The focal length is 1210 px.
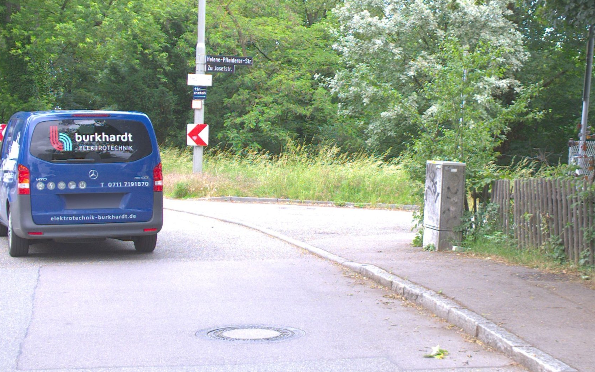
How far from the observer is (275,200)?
85.1ft

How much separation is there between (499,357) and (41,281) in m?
6.13

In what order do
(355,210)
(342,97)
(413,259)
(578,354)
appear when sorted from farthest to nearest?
(342,97) → (355,210) → (413,259) → (578,354)

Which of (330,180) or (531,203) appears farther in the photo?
(330,180)

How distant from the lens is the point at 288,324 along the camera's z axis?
32.1 ft

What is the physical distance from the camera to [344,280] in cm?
1259

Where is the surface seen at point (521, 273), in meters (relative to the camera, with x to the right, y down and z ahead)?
(2.24, 0.86, 12.10)

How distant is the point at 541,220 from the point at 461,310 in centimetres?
447

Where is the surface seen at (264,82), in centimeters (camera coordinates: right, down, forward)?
(-109, -338, 3958)

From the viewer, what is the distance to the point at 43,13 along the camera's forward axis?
120 feet

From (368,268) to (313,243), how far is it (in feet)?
11.0

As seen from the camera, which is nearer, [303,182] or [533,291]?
[533,291]

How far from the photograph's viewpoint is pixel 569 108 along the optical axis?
37791 mm

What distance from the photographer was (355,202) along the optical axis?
84.5 ft

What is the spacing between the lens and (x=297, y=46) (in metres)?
42.7

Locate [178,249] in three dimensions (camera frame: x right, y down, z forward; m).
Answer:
(-1.51, 0.80, 15.36)

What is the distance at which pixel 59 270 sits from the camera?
44.7 feet

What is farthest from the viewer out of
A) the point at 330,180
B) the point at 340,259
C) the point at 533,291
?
the point at 330,180

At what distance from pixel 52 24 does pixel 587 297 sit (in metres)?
28.5

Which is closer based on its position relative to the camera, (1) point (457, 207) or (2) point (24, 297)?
(2) point (24, 297)

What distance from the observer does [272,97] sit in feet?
118

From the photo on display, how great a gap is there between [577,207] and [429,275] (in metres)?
2.24

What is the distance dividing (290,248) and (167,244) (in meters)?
2.12
